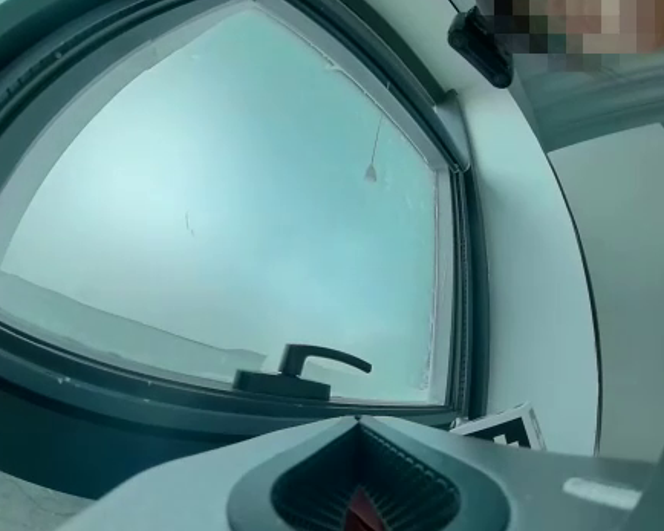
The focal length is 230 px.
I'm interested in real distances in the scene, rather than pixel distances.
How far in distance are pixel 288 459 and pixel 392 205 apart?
0.539m

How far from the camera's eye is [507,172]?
0.645 metres

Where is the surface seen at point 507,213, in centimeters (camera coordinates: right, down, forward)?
(51.8, -17.6, 59.1)

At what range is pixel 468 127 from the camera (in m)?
0.871

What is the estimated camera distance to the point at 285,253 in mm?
323

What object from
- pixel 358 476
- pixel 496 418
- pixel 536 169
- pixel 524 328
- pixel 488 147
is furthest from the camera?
pixel 488 147

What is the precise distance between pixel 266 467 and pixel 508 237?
0.740 metres

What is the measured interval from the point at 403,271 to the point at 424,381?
263 mm

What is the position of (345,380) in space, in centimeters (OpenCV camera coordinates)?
(1.9, 17.8, 32.9)

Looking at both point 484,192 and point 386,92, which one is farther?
point 484,192

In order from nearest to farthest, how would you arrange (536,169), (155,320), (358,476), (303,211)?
(358,476) → (155,320) → (303,211) → (536,169)

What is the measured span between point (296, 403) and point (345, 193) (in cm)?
36.1

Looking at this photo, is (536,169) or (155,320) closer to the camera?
(155,320)

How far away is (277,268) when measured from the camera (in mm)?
310

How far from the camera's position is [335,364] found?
0.325 meters

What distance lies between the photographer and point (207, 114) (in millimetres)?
297

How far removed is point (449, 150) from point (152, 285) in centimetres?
82.1

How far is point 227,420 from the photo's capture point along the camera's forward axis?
149 millimetres

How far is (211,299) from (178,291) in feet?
0.124

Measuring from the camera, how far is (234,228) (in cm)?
28.7

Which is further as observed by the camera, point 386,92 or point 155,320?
point 386,92

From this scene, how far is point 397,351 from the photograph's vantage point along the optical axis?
42.5 cm

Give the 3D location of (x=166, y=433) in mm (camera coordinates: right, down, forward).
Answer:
(-130, 121, 127)
